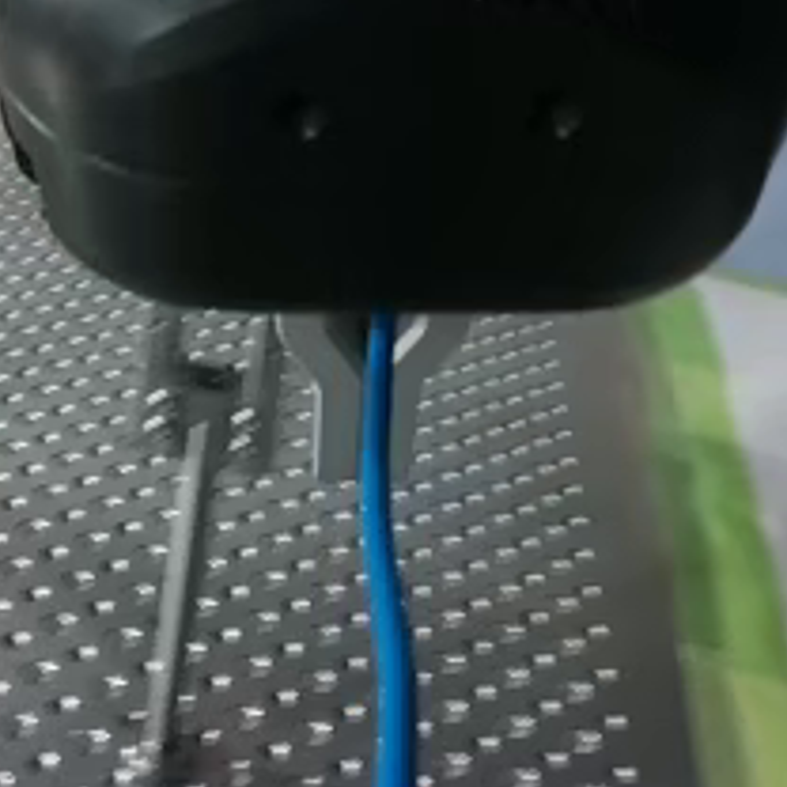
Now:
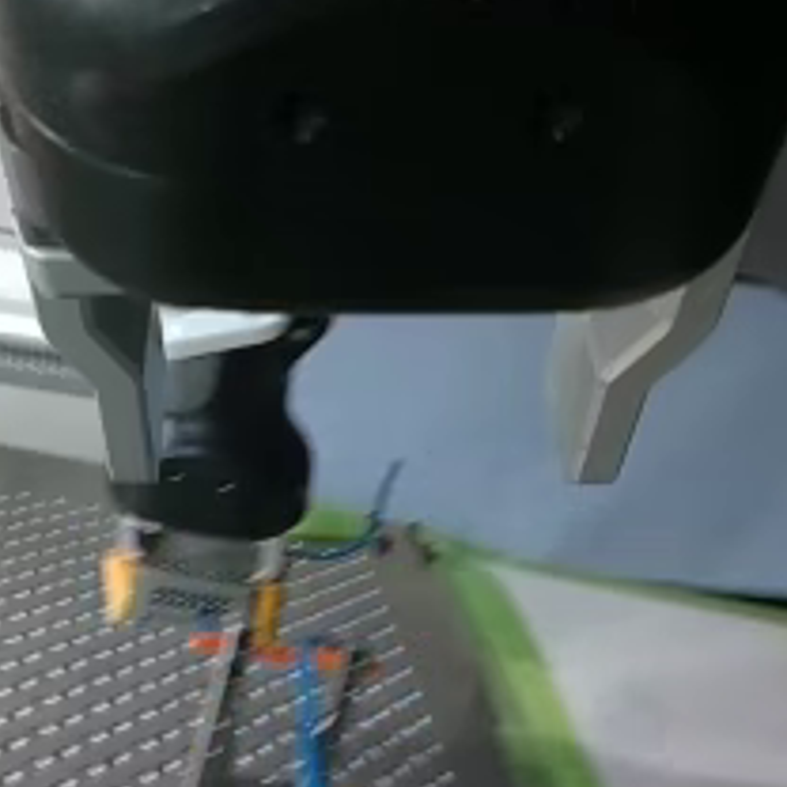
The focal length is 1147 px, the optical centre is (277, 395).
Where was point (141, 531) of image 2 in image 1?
hidden
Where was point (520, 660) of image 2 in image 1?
[692, 363]
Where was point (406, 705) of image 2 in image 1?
[545, 394]
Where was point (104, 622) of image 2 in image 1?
hidden
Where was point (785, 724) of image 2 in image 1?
out of view
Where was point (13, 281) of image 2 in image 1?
out of view
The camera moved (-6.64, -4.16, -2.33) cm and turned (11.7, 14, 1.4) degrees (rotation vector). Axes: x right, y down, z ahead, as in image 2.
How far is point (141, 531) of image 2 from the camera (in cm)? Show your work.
In image 1: hidden, so can't triangulate
Estimated depth: about 42.6 cm
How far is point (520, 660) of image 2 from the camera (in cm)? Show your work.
In image 1: (692, 363)
Lens distortion: small
Corrected for the turn = (692, 363) rotated by (-11.7, -14, -1.4) degrees = (400, 589)
Disparity in x = 400 - 520 = -120 px
Pixels from centre = 400 - 277 = 123 px
Depth = (focal length * move right - pixels from centre * move ahead) / disparity = (1147 * (-6.64) - 123 * (-2.33)) / (-120) = (-7616.08 - (-286.59)) / (-120) = -7329.49 / (-120) = 61.1 cm
